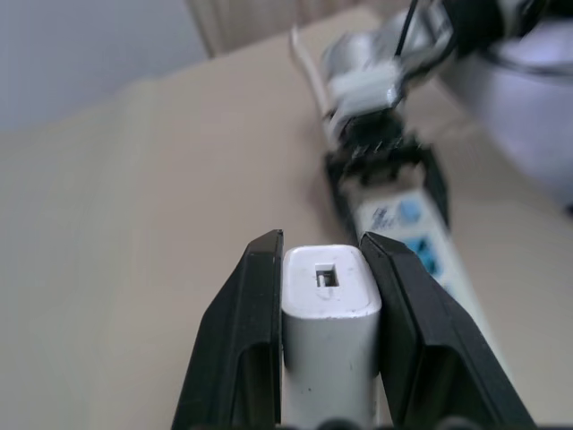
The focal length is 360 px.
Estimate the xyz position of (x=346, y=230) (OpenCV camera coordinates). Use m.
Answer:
(0.048, 0.011, 0.286)

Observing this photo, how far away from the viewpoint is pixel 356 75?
25.8cm

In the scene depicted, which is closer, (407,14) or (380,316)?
(380,316)

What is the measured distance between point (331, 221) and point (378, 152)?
0.074 m

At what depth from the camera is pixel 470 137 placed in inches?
12.91

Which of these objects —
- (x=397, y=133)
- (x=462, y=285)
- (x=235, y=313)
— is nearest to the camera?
(x=235, y=313)

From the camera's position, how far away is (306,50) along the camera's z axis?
0.568 metres

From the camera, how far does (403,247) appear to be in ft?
0.274

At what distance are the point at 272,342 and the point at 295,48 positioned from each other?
0.591 metres

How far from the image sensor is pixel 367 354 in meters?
0.073

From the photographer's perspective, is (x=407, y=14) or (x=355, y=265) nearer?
(x=355, y=265)

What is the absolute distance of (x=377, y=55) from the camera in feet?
1.002

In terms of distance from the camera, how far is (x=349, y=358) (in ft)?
0.238

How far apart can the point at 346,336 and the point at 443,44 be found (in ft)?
1.021

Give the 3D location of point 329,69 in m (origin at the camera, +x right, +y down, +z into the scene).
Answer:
(0.040, -0.137, 0.325)

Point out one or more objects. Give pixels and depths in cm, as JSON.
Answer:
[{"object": "white charger", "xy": [329, 331], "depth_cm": 7.0}]

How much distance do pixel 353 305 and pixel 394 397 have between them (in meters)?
0.019

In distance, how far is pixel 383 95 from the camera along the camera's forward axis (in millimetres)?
254
